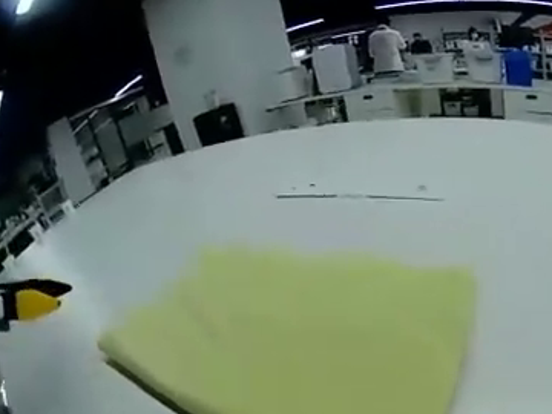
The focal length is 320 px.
Could you estimate how far the surface at <462, 223> is from the camera? No need to be exact. Spell it out.

One foot

What's the z-distance of the surface at <152, 174> from the camera? No need to be exact. Spell it out.

Four feet

What's the camera's distance to the surface at <342, 287>? No need to be exact. Spell it out.

One foot

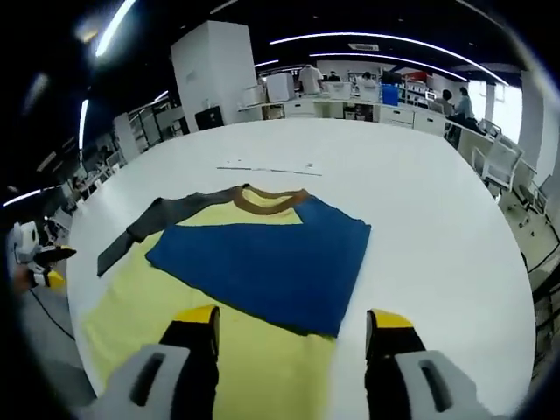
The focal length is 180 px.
What's the z-distance of the surface at <392, 99> from the camera? No need to be exact. Spell it out.

Five feet

What's the camera's distance to the surface at <153, 170>? No need to be exact. Spell it out.

Two feet

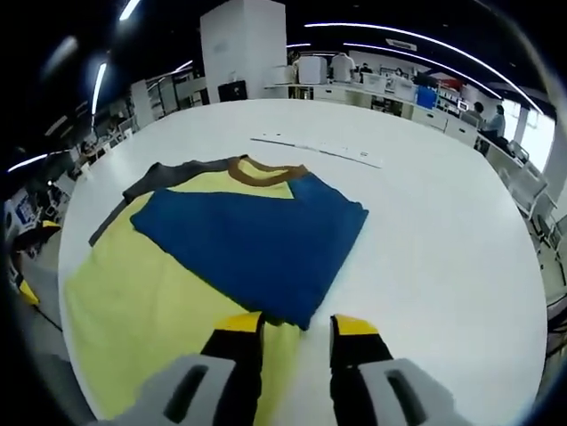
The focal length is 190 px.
What's the z-distance of the surface at <301, 156> from the camera? No need to be exact. Spell it out.

One foot

What's the camera's distance to the surface at <263, 80>? No need to be exact. Spell it out.

Eight feet

